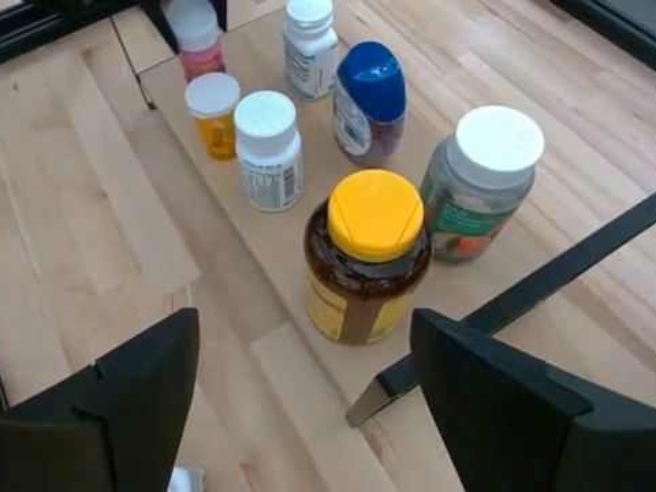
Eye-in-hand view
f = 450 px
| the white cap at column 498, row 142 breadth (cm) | 5 |
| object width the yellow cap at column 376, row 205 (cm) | 5 |
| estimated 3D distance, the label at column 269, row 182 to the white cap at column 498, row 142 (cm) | 16 |
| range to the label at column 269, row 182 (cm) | 34 |
